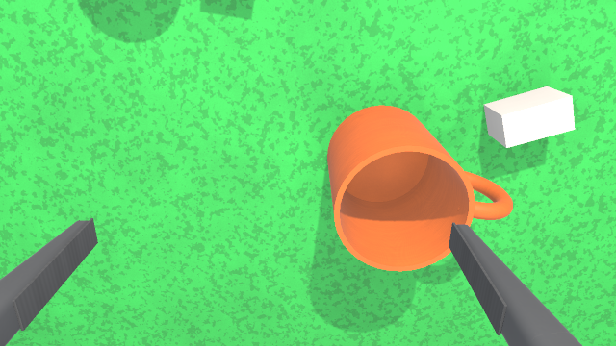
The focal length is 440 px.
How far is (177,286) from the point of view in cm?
35.5

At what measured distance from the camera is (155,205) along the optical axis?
328 mm

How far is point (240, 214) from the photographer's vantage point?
331 millimetres

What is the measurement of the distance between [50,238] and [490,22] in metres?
0.351

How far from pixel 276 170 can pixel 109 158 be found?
120 mm

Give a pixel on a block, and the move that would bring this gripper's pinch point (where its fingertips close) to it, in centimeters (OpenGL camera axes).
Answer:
(529, 116), offset (14.7, 5.3, -13.8)

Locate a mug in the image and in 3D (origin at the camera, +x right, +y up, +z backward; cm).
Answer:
(401, 190), at (6.8, -1.3, -31.9)

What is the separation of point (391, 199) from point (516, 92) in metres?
0.111

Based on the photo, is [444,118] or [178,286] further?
[178,286]

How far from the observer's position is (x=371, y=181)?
31.6 centimetres

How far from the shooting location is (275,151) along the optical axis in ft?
1.024

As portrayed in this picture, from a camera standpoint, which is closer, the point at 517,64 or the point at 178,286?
the point at 517,64

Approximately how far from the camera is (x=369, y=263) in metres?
0.245

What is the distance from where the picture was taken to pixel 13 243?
13.40 inches

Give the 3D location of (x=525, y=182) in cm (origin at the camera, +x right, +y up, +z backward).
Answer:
(15.8, -0.7, -32.1)

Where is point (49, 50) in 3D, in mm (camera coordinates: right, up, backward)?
(-168, 80, -286)

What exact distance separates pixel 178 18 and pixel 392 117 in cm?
14.8

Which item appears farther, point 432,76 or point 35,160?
point 35,160

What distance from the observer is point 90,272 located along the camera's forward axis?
13.79 inches
